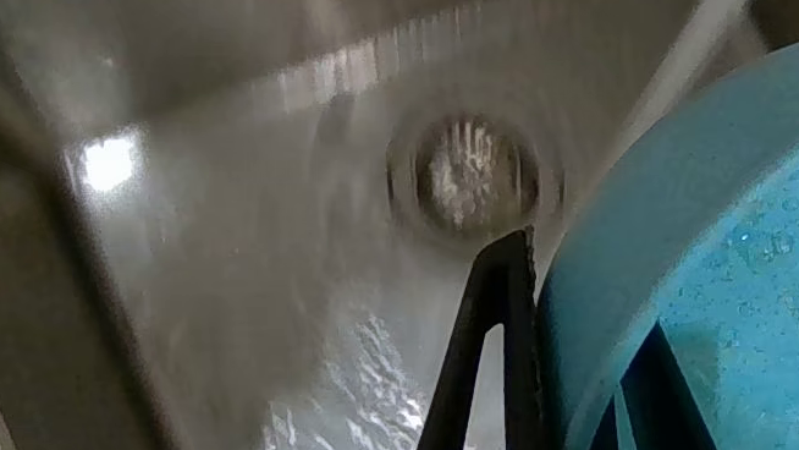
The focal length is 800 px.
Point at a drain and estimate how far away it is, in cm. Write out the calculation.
Position in the image: (477, 169)
Edge pixels: (412, 158), (537, 199)
Size in the image = √((537 − 412)² + (199 − 158)²) = 132 px
True size ≈ 8.8 cm
Depth = focal length × true size ÷ size in the image = 800 × 8.8 ÷ 132 = 53.3 cm
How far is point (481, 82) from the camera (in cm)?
54.6
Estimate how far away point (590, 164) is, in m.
0.544
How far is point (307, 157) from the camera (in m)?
0.511
